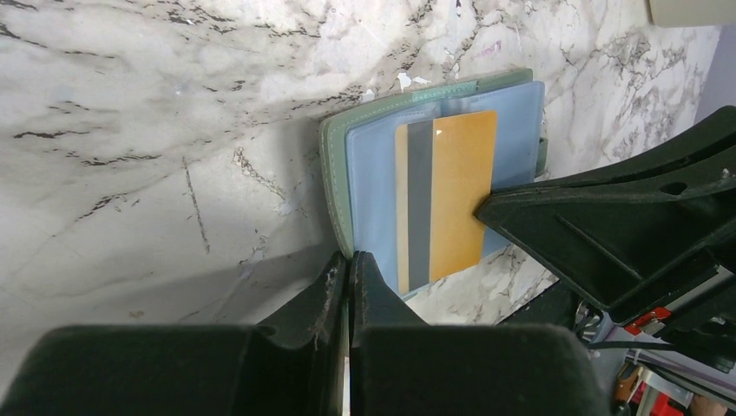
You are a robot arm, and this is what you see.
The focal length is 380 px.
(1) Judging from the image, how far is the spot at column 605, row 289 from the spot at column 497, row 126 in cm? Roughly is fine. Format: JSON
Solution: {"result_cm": 10}
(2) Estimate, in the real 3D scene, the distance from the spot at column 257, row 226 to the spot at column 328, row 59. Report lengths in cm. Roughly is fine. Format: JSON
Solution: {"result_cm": 6}
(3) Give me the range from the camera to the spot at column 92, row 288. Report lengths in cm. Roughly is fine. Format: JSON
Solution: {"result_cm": 10}
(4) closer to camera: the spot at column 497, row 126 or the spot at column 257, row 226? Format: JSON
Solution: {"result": "spot at column 257, row 226"}
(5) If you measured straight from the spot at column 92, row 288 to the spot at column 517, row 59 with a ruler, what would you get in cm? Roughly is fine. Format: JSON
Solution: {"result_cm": 22}
